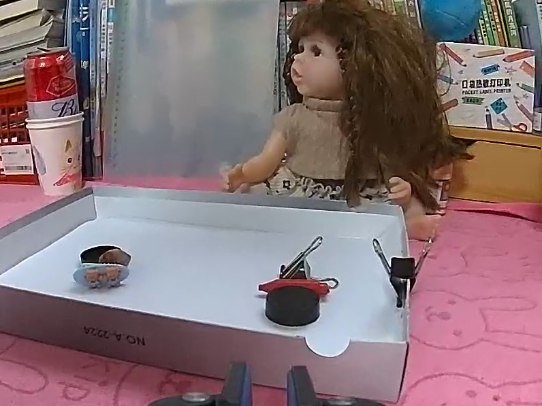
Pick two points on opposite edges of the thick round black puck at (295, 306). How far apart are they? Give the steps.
Actual size ≈ 3.3 cm
Edges: (265, 306), (319, 306)
Size in pixels = 319 − 265 = 54 px
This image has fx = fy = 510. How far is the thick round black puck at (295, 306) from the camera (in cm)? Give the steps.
Distance = focal length × actual size ÷ size in pixels = 510 × 3.3 ÷ 54 = 31.2 cm
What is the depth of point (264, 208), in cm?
45.7
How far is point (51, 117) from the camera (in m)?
0.56
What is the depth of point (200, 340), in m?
0.25
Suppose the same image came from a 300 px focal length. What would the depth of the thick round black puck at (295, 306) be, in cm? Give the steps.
Distance = focal length × actual size ÷ size in pixels = 300 × 3.3 ÷ 54 = 18.3 cm
